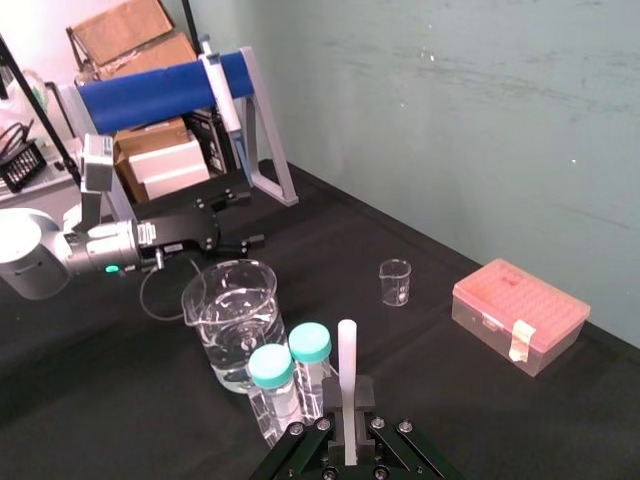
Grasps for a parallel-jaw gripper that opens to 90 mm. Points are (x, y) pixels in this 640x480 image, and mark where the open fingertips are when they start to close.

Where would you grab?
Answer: [[373, 285], [418, 286]]

